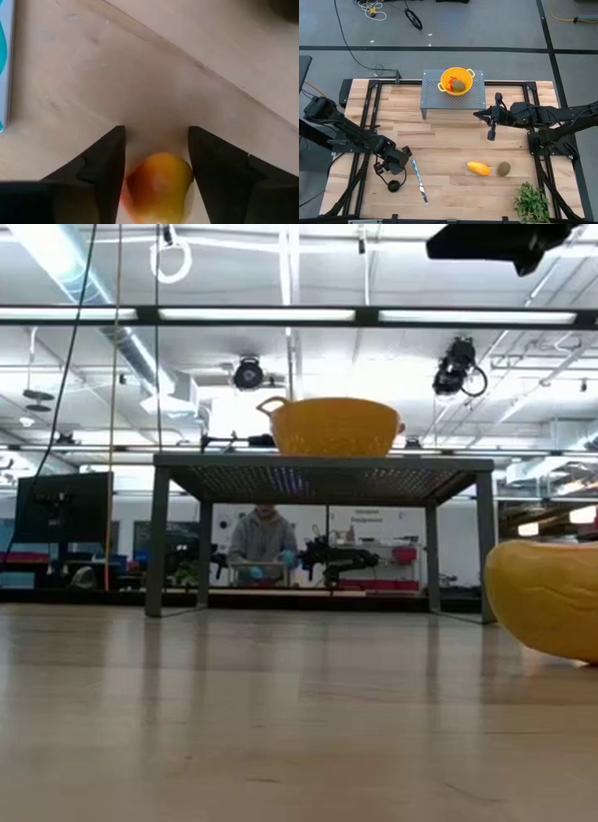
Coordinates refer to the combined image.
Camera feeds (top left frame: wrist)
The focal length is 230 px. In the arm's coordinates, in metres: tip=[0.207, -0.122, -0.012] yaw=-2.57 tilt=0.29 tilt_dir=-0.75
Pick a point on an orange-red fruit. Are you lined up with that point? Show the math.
Orange-red fruit: pixel (157, 195)
Where the gripper would land: (158, 138)
Offset right in the picture ≈ 0.000 m
Offset up in the picture ≈ -0.019 m
Picture right, in the arm's axes = (cos(yaw), sin(yaw)) = (cos(-2.57), sin(-2.57)) = (-0.841, -0.541)
Picture up, in the arm's axes = (-sin(yaw), cos(yaw)) = (0.541, -0.841)
Move = offset right × picture right + offset up × picture up = 0.000 × (-0.841, -0.541) + (-0.019) × (0.541, -0.841) = (-0.010, 0.016) m
Target = tip + move = (0.207, -0.122) + (-0.010, 0.016) = (0.197, -0.106) m
Length of the move = √((-0.010)² + 0.016²) = 0.019 m
Lined up (within 0.02 m)? 0.019 < 0.02, so yes
